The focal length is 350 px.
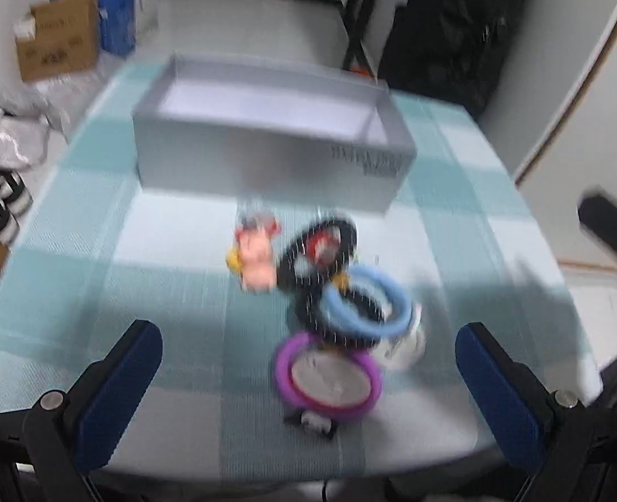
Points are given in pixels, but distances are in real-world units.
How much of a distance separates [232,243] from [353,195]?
0.09 m

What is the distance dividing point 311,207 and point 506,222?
18.7 centimetres

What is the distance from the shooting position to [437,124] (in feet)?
1.20

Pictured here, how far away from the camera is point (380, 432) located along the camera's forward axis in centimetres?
16.0

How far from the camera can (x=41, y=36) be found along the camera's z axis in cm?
62.4

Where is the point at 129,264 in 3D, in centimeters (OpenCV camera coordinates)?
(-10.6, 0.9, 18.6)

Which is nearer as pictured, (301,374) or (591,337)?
(301,374)

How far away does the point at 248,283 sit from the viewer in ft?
0.63

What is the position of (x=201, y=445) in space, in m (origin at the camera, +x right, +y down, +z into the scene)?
(-0.050, 0.092, 0.139)

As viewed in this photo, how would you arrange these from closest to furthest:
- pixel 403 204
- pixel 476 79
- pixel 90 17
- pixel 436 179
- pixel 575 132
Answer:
1. pixel 403 204
2. pixel 436 179
3. pixel 575 132
4. pixel 476 79
5. pixel 90 17

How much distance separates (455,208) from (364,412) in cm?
19.9

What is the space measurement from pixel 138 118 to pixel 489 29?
51.8cm

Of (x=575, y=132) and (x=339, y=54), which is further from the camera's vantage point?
(x=339, y=54)

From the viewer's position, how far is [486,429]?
16.8cm

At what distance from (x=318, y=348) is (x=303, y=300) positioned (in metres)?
0.03

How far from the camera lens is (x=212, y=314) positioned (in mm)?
182

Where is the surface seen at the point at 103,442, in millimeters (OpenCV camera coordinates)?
(-49, 47, 63)

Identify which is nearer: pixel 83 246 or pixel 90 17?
pixel 83 246

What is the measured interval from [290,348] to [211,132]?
0.421ft

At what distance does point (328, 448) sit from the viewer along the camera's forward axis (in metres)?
0.15

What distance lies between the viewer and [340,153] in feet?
0.67

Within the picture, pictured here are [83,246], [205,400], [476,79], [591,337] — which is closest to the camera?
[205,400]

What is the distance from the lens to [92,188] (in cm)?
21.0
